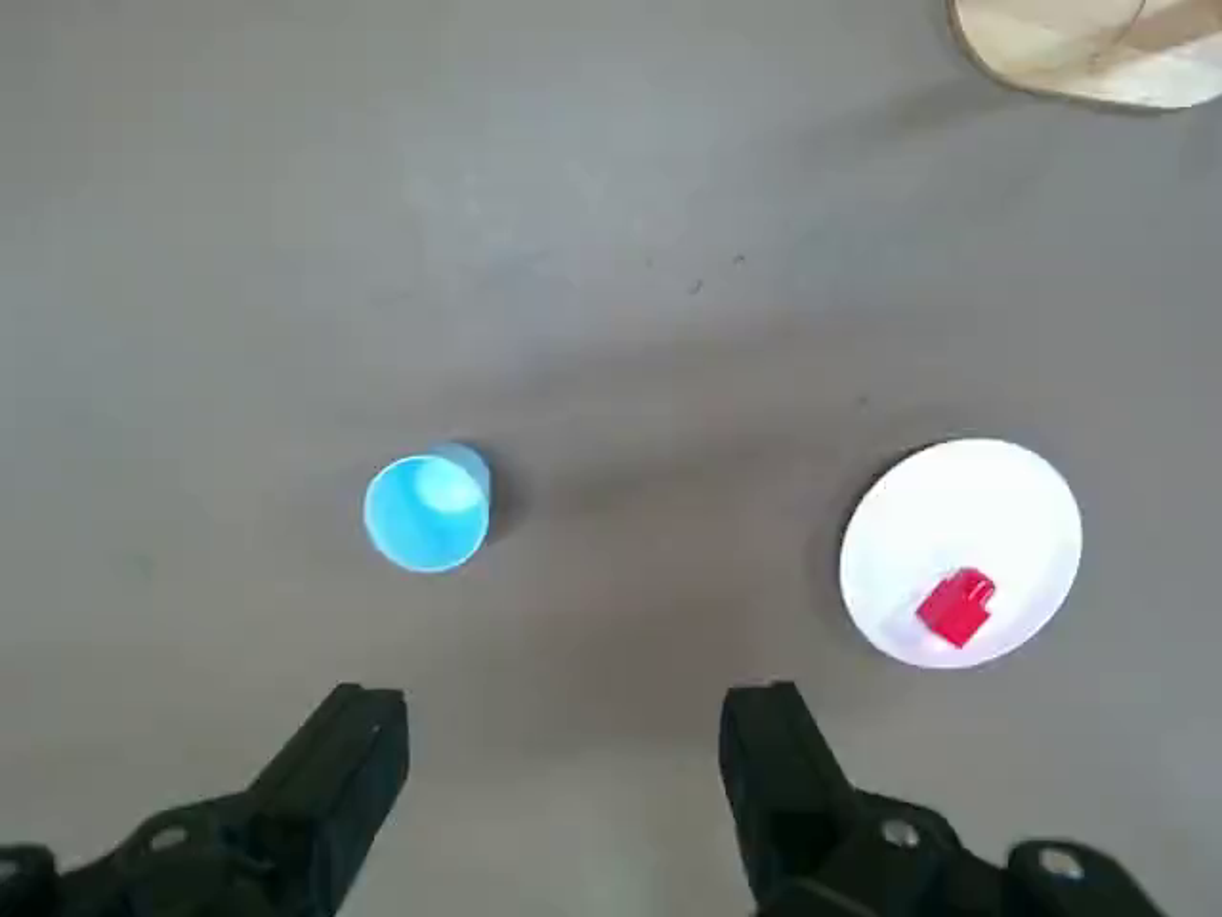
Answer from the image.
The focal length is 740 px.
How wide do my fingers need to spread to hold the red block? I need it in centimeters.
5.8
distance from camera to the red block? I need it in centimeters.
55.7
